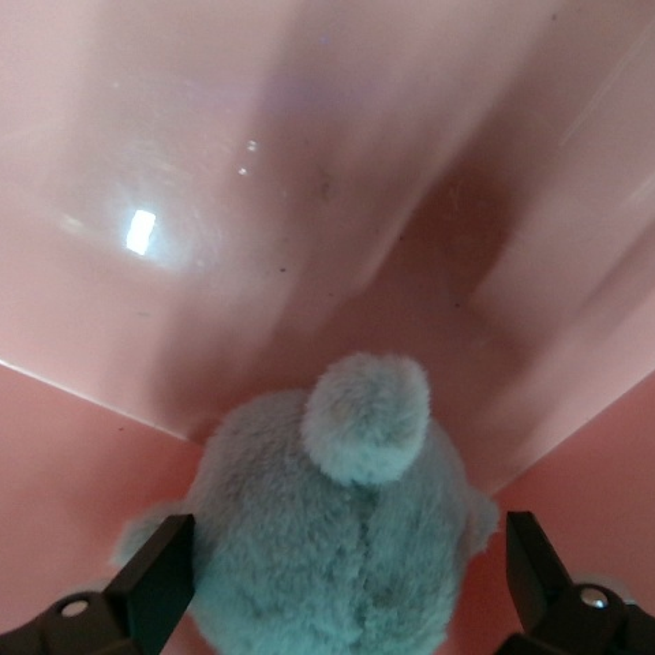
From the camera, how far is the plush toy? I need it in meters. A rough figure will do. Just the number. 0.14
